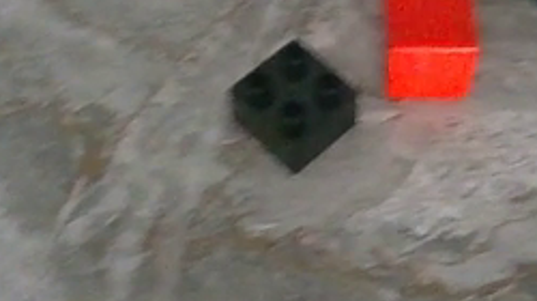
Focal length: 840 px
**Depth estimate for the black block @ <293, 104>, please.**
about 27.6 cm

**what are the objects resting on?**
a mottled grey, stone-like surface

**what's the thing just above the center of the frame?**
It's a dark toy building brick with four studs on top.

**How wide is the black block @ <293, 104>, for grasping purposes?**
about 3.6 cm

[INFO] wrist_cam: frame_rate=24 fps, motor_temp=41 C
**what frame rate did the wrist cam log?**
The wrist cam logged 24 fps.

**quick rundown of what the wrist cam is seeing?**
A very dark toy brick with four round studs sits on a mottled grey surface, turned so a corner points toward the camera. A bright red, boxy block is partly cut off at the top edge, to the right of it. The image is a bit blurry.

**What depth would a depth sensor at the camera report for the red block @ <428, 3>?**
about 28.4 cm

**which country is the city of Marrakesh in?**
Morocco

